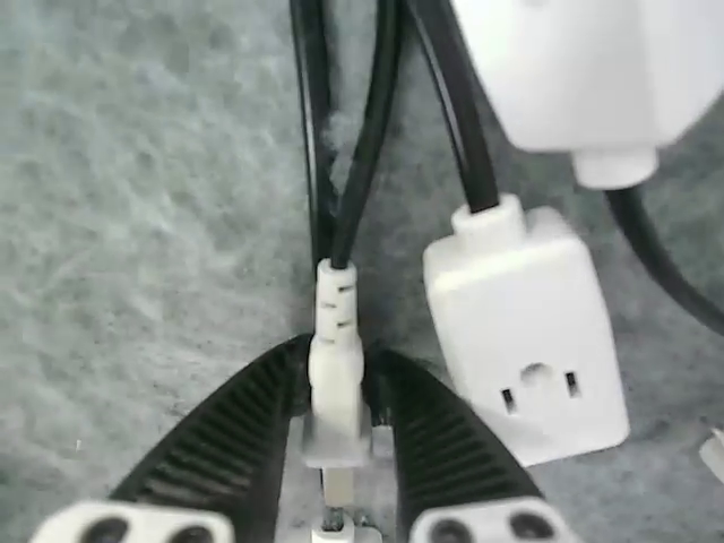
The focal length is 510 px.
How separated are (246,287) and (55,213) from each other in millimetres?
41

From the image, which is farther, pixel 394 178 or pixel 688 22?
pixel 394 178

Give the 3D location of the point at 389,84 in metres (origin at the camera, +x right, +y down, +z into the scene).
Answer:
(0.003, -0.034, 0.092)

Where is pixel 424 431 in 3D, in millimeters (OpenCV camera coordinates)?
(10, 30, 98)

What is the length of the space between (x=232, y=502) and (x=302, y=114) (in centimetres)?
6.8

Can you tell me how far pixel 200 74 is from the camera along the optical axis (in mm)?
92

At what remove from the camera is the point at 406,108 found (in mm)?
98

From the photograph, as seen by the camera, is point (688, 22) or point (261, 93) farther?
point (261, 93)

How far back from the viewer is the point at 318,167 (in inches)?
3.91

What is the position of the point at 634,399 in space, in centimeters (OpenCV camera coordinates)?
(6.9, 3.4, 13.5)

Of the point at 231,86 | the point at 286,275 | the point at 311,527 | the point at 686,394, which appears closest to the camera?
the point at 231,86

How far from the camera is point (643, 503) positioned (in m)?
0.156

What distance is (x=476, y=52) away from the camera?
7.0cm

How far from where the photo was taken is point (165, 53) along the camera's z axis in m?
0.090

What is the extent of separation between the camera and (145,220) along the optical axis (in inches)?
4.17

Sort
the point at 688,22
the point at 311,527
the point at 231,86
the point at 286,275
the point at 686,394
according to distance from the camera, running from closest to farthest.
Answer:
the point at 688,22
the point at 231,86
the point at 286,275
the point at 686,394
the point at 311,527

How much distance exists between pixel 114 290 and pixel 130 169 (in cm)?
2.9

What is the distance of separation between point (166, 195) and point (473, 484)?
79mm

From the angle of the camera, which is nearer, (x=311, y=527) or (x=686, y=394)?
(x=686, y=394)

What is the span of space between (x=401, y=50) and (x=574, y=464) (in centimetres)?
12.0

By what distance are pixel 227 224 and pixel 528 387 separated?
7.5 cm

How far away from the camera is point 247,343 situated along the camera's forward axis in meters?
0.122

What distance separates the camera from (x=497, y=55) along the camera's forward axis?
0.070m
